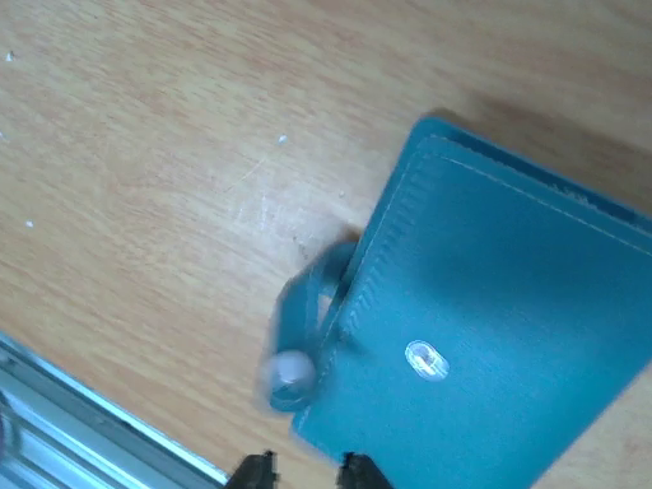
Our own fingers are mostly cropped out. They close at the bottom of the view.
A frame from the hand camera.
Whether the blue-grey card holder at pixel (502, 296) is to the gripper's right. yes
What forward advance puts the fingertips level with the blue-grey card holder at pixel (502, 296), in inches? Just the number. 1.5
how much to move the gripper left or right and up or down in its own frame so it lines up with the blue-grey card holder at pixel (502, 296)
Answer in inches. 1.8 to the right; 0.8 up
